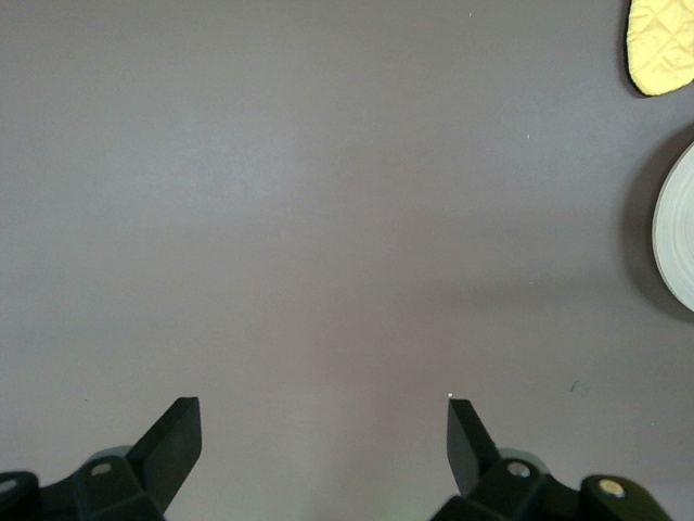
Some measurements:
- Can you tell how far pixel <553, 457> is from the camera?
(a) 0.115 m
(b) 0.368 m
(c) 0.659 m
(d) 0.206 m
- c
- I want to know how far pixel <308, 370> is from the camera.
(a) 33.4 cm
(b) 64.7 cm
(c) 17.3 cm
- b
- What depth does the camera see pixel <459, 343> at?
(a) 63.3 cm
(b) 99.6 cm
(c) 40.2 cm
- a
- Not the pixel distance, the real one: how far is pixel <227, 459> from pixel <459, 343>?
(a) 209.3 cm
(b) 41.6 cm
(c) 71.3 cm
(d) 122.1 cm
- b
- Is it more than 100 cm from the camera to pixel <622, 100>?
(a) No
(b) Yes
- a
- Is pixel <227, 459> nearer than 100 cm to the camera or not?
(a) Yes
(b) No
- a
